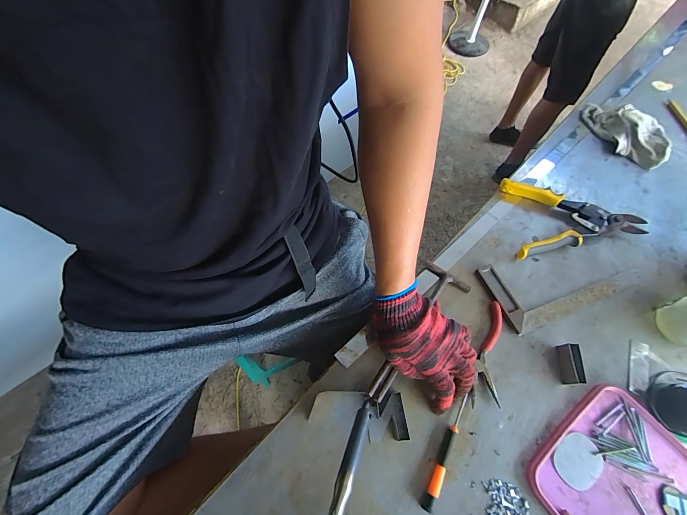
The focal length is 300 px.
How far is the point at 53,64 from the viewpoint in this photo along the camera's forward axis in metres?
0.144

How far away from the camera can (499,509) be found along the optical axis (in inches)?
13.97

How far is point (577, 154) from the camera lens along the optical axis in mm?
629

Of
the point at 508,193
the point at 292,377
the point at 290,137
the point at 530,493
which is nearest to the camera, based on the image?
the point at 290,137

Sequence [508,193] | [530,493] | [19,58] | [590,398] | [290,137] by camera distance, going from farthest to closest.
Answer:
[508,193] > [590,398] > [530,493] > [290,137] > [19,58]

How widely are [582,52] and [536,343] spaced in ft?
4.010

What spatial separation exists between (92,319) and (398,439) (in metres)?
0.412

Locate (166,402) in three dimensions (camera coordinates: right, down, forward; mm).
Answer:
(-242, 198, 415)

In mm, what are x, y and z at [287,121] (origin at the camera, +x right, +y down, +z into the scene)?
(-43, -106, 236)

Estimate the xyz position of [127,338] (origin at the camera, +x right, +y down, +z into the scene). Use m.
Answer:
(-0.277, 0.104, 0.390)

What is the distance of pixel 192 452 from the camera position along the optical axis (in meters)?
0.477

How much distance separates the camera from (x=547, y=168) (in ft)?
3.575

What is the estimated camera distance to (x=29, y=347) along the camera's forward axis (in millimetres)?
1188

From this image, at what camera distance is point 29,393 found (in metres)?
1.112

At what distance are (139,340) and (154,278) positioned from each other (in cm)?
9.7

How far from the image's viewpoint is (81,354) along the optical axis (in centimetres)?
38.7

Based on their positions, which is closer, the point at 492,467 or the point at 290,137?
the point at 290,137

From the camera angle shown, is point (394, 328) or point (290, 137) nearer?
point (290, 137)

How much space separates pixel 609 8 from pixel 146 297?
4.978ft

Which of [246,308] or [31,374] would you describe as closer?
[246,308]

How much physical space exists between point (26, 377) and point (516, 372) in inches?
63.54

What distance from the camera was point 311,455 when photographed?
1.237 feet

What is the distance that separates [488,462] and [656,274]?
42.7 cm
